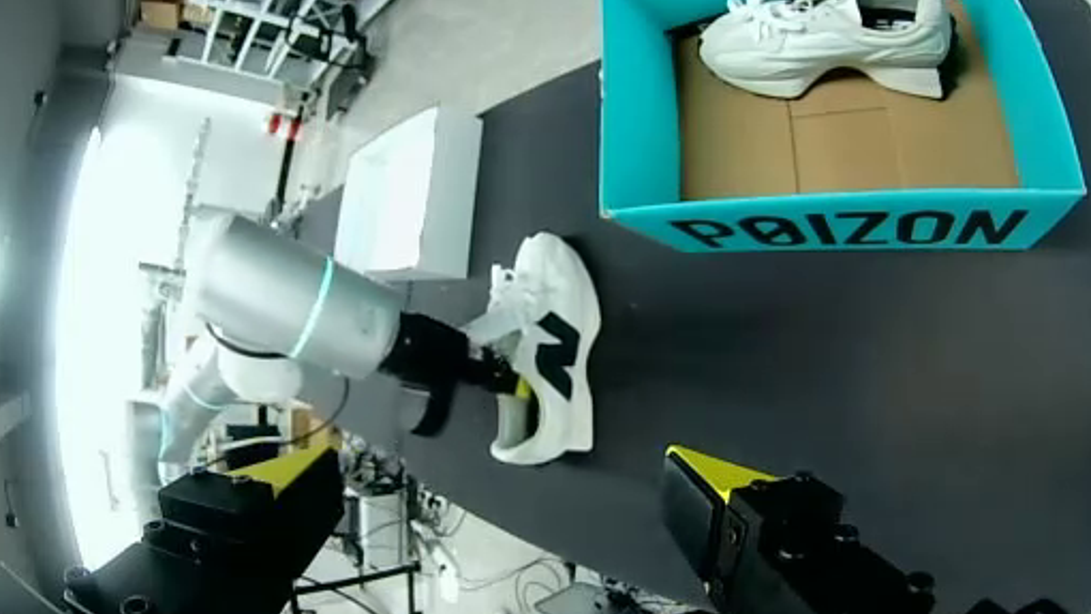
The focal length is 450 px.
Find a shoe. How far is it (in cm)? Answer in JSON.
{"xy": [540, 324], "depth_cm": 53.3}
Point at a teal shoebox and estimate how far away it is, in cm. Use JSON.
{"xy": [651, 170], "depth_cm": 42.8}
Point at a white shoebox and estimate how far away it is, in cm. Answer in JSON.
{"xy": [411, 180], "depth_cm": 92.9}
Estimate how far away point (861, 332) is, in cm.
32.3
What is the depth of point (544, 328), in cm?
53.0
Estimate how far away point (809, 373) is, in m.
0.358
